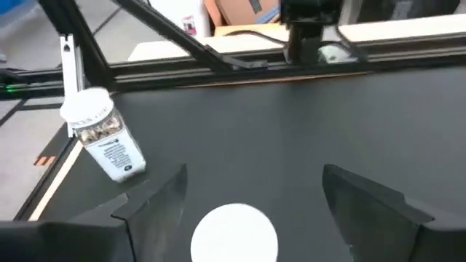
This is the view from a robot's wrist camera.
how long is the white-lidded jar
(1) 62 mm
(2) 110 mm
(2) 110 mm
